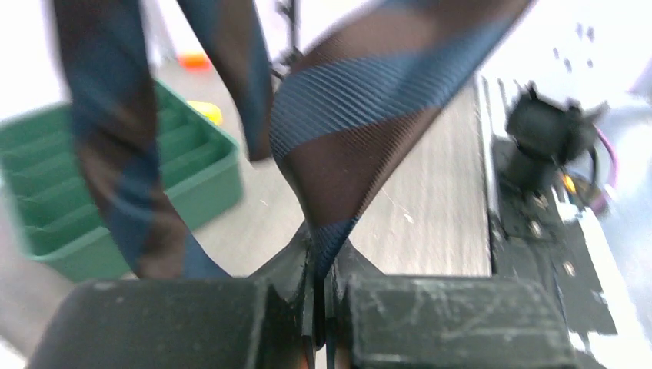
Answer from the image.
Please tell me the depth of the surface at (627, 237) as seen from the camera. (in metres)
I'd say 0.40 metres.
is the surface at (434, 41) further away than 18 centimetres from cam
no
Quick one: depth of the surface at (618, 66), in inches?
Looks like 12 inches.
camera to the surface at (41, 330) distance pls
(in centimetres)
34 centimetres, roughly.
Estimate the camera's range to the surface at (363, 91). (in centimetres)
Roughly 8 centimetres.
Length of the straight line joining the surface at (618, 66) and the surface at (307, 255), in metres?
0.37 metres
